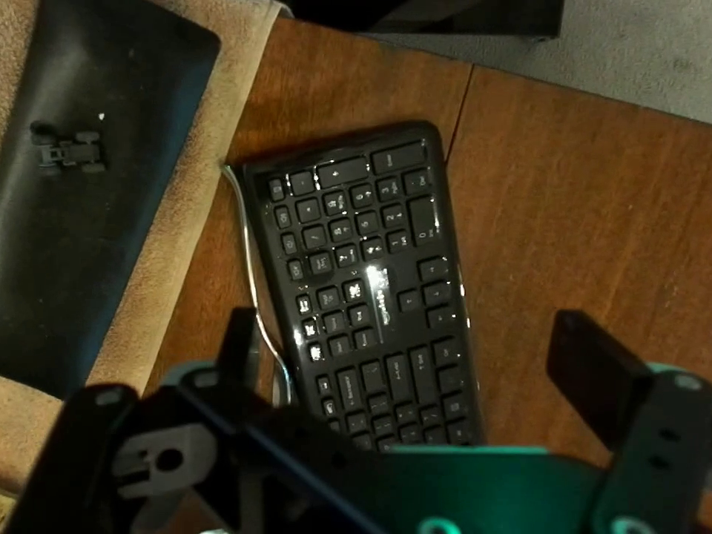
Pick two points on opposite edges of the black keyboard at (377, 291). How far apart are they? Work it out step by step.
Physical size ≈ 13.7 cm
Endpoints: (274, 307), (459, 280)
Apparent size = √((459 − 274)² + (307 − 280)²) = 187 px
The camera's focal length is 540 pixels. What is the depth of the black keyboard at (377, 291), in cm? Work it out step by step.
Depth = focal length × physical size / apparent size = 540 × 13.7 / 187 = 39.6 cm
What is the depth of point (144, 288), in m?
0.385
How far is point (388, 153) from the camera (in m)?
0.362
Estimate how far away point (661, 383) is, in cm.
11.6
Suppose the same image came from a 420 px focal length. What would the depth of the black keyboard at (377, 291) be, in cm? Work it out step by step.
Depth = focal length × physical size / apparent size = 420 × 13.7 / 187 = 30.8 cm
